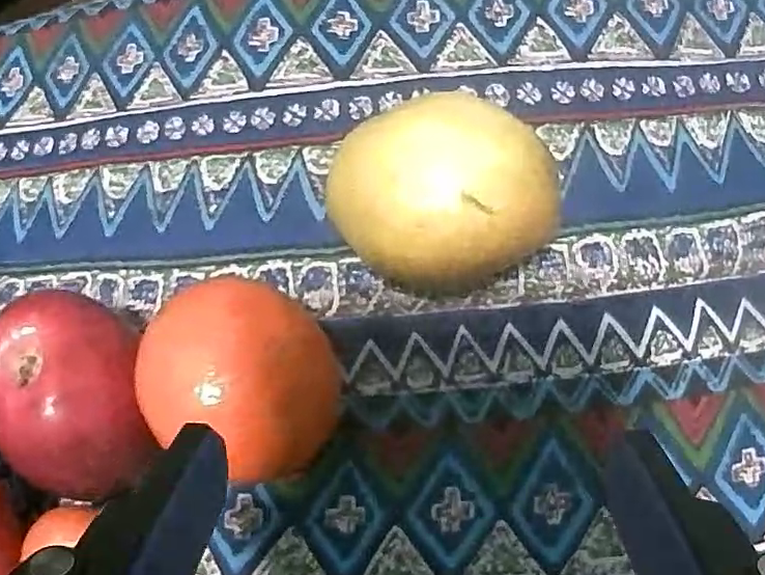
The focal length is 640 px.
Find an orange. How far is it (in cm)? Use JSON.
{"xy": [232, 355], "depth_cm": 17.5}
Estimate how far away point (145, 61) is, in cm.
27.9
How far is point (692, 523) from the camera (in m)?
0.084
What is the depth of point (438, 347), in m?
0.233
